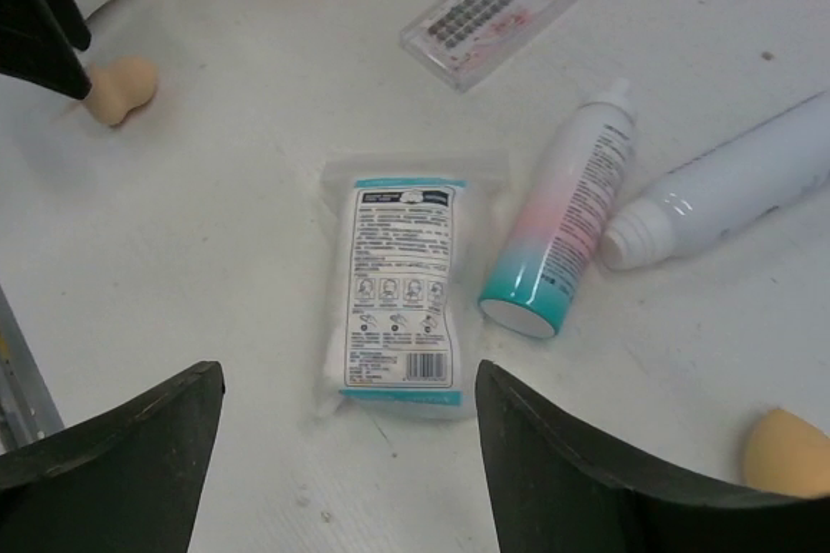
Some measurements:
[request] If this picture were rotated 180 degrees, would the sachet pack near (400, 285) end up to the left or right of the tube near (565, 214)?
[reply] Right.
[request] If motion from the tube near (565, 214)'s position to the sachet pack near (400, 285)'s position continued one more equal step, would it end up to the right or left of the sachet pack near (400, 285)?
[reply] Left.
